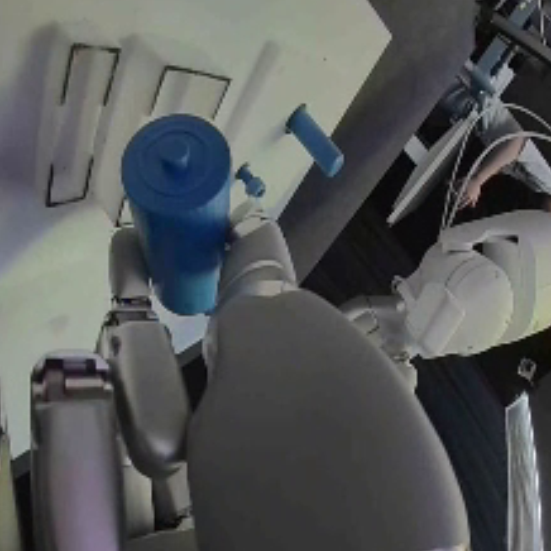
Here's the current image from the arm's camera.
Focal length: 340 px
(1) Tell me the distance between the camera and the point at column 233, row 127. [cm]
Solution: approximately 19.5 cm
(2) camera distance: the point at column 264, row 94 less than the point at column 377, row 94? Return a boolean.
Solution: true
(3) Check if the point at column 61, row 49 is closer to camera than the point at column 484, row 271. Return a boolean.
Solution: true
